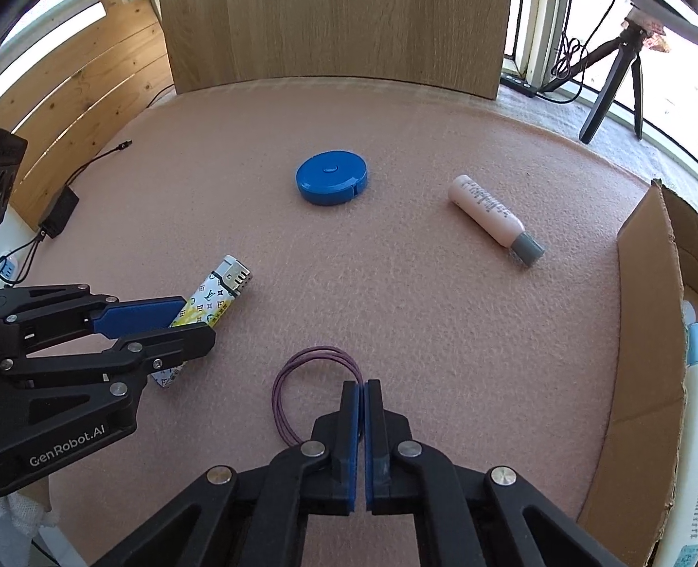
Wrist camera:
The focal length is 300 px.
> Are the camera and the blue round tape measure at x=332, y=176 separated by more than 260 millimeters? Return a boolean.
False
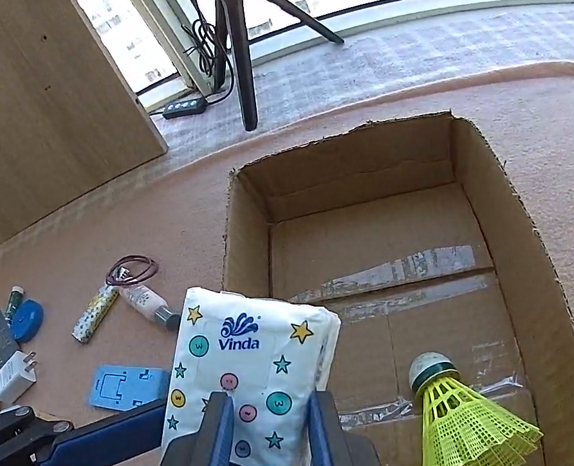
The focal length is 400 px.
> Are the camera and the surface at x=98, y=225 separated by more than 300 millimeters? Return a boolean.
True
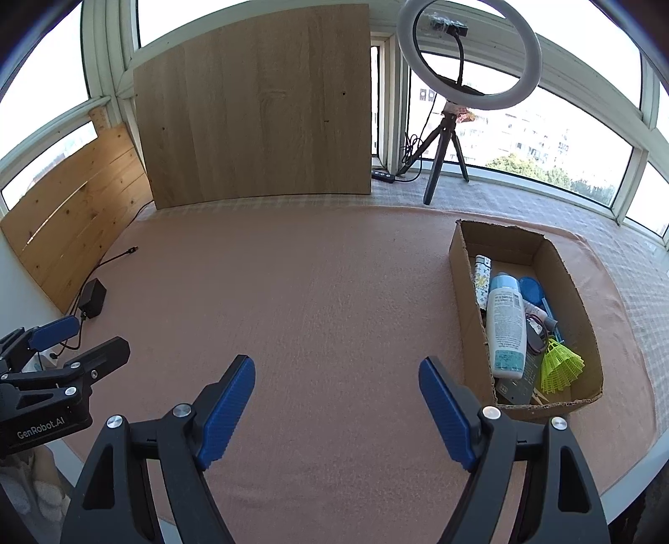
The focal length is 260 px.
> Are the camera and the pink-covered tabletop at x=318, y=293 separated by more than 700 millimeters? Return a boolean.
False
